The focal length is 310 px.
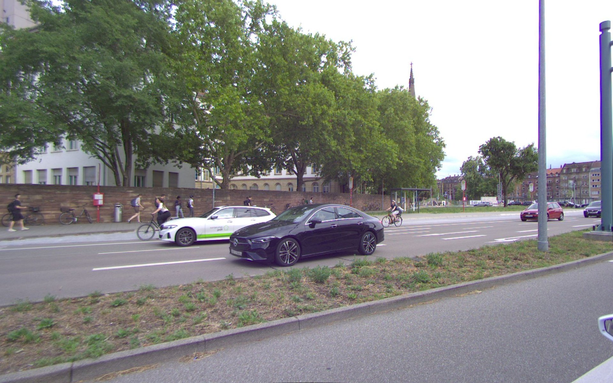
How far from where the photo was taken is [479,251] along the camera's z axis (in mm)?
7944

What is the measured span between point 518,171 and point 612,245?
4687 cm

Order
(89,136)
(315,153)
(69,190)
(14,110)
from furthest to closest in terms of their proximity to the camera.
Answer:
(315,153) > (69,190) > (89,136) > (14,110)

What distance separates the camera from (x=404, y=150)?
4191 cm

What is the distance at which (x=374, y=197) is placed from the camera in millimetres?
46195

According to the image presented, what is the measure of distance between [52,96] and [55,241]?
7.54m

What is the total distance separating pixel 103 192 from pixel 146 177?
10928 millimetres

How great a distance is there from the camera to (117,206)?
19766 millimetres

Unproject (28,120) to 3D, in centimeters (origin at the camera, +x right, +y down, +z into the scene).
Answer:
(-1331, -333, 1491)

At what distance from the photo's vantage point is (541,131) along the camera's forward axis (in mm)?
8637

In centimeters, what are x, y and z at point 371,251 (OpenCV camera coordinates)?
(180, 159, 897)

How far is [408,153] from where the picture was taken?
41.7 metres

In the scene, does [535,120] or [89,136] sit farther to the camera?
[89,136]

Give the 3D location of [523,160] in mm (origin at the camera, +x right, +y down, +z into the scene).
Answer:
(32439, -4881, 47603)

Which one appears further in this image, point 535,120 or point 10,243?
point 10,243

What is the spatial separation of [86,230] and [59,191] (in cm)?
526

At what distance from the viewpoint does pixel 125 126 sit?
67.3 feet

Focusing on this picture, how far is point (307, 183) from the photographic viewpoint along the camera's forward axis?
65.3 metres

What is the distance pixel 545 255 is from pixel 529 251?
59 cm

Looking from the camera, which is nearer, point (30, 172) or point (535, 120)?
point (535, 120)

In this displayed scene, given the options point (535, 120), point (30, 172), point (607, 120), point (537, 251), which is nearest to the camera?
point (537, 251)

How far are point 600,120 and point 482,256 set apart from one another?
877 cm

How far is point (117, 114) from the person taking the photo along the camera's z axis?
19381 millimetres
